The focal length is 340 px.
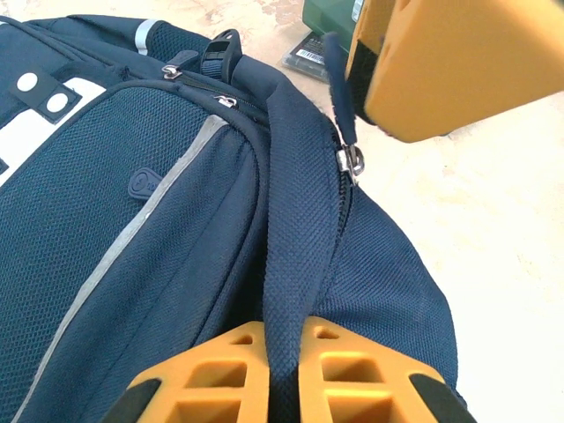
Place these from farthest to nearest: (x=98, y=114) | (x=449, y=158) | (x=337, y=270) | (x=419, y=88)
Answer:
(x=449, y=158)
(x=98, y=114)
(x=337, y=270)
(x=419, y=88)

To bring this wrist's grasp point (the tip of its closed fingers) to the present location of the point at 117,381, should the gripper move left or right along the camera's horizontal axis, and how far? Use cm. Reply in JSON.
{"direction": "left", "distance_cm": 5.0}

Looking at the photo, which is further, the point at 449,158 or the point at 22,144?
the point at 449,158

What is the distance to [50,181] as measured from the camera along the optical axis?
0.512 ft

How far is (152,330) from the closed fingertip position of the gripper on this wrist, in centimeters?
4.2

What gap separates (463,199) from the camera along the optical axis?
0.264m

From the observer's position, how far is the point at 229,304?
0.318 ft

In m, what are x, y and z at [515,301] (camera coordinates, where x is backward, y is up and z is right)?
(-0.223, -0.061, 0.156)

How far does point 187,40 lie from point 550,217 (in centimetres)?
29.6

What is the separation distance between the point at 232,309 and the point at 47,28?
293 millimetres

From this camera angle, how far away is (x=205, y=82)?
170 mm

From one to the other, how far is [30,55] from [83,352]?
229mm

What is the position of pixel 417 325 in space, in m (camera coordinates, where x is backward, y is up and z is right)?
(-0.108, -0.037, 0.044)

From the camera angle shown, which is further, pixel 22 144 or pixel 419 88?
pixel 22 144

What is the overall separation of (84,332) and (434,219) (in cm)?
23.3

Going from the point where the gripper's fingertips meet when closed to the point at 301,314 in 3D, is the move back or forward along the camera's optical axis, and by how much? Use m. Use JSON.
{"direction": "back", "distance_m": 0.023}

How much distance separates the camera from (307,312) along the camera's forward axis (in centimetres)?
7.2

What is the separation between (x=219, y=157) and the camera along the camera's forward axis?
0.401 feet

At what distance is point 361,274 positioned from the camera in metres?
0.102

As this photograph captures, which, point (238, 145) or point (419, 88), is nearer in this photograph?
point (419, 88)

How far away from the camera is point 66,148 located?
0.163 m

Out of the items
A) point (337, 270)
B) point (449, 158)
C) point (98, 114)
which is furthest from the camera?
point (449, 158)

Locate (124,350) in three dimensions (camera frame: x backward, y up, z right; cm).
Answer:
(-11.0, -4.5, -4.9)

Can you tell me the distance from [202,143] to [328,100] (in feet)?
0.725

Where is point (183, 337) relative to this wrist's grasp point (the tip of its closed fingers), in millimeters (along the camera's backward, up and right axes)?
(-2, -2, -27)

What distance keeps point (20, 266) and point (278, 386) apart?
0.425 ft

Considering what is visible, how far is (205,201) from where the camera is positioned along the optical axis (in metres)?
0.118
